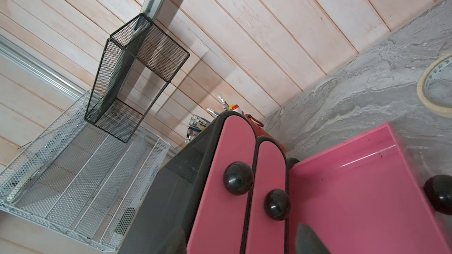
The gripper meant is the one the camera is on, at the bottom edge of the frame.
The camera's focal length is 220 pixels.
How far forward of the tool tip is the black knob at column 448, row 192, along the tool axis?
about 7.1 centimeters

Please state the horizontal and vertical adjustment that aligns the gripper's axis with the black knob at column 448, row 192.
16.8 centimeters right, 4.5 centimeters down

